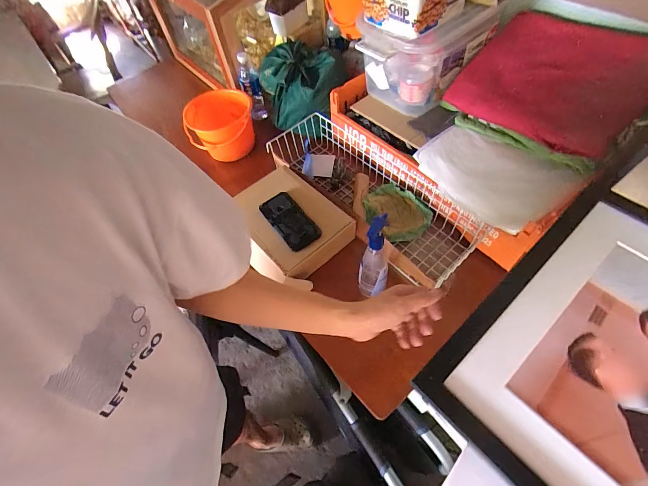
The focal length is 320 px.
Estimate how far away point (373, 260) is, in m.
0.60
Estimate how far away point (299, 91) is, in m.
0.87
